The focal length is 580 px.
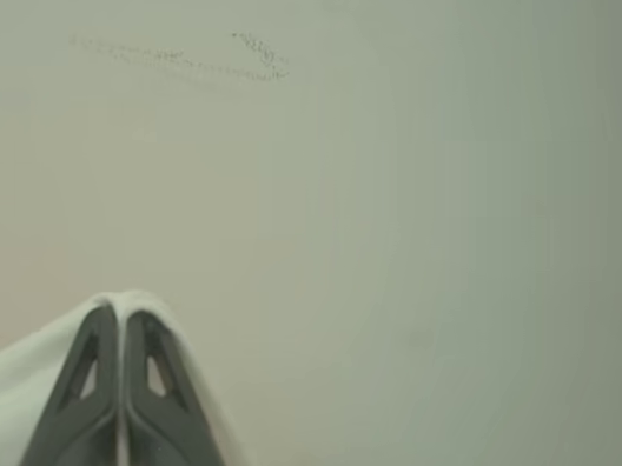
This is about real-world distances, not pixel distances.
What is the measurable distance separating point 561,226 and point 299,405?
0.486 ft

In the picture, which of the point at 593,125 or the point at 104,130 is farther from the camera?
the point at 593,125

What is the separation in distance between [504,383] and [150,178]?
0.194m

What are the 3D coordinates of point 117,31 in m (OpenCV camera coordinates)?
(-0.086, -0.092, 0.260)

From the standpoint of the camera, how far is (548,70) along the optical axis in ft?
1.023

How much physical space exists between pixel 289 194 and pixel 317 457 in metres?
0.125

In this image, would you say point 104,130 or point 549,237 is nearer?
point 104,130

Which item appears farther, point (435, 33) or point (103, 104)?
point (435, 33)

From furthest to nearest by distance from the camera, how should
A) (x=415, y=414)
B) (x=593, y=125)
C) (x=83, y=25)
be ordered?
1. (x=593, y=125)
2. (x=415, y=414)
3. (x=83, y=25)

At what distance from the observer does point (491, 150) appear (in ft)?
0.999

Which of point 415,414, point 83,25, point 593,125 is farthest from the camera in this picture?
point 593,125

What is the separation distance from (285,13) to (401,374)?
17.5 cm

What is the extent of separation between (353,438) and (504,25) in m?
0.202

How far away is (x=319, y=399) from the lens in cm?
27.7

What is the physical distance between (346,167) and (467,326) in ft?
0.308

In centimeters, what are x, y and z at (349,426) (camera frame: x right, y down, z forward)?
(1.9, 9.1, 27.9)

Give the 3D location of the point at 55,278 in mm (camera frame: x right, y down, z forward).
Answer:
(-115, 19, 247)

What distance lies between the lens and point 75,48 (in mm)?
254

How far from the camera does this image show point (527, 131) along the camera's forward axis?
309 millimetres

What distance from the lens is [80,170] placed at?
255 mm

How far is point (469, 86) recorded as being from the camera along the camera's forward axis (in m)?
0.302

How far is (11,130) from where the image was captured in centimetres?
24.6

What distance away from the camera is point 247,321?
0.272 metres
